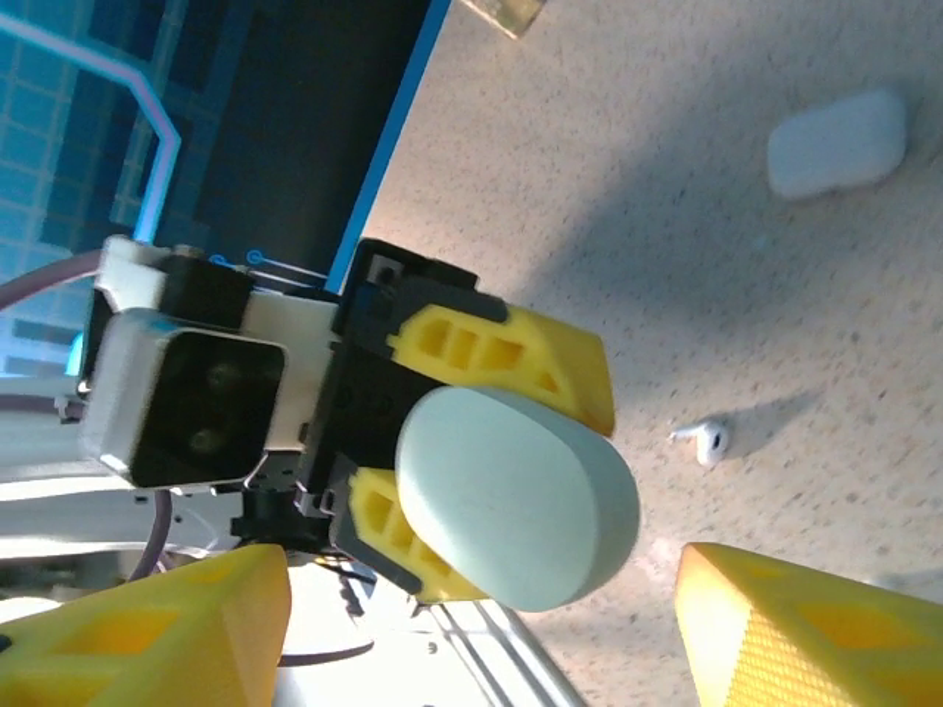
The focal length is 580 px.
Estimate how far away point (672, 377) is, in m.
0.340
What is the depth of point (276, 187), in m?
0.677
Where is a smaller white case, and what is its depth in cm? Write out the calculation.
Position in the image: (839, 143)
Edges: (826, 105), (851, 188)
Size in the image = sqrt((851 - 826)**2 + (188 - 105)**2) = 87 px
Real size ~ 4.3 cm
Depth = focal length * real size / size in the image = 580 * 4.3 / 87 = 28.7 cm
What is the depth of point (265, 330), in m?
0.177
